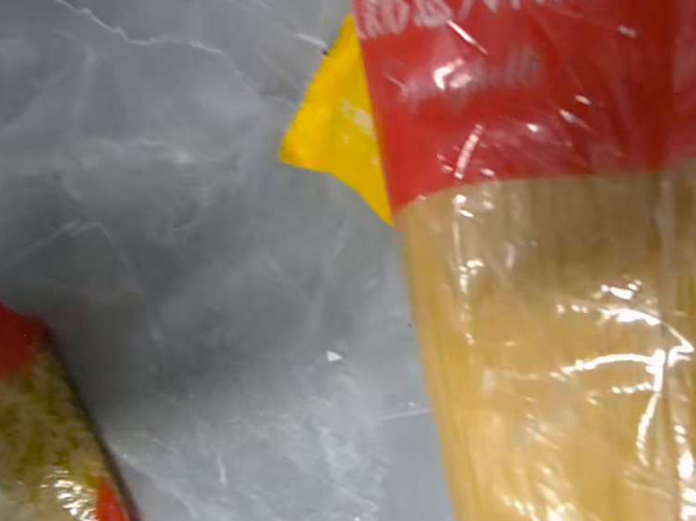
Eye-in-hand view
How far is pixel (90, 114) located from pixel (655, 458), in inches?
10.0
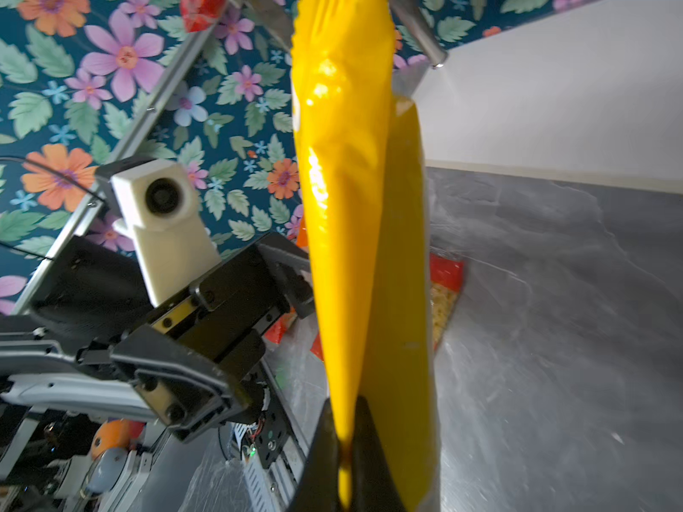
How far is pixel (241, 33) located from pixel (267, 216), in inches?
15.9
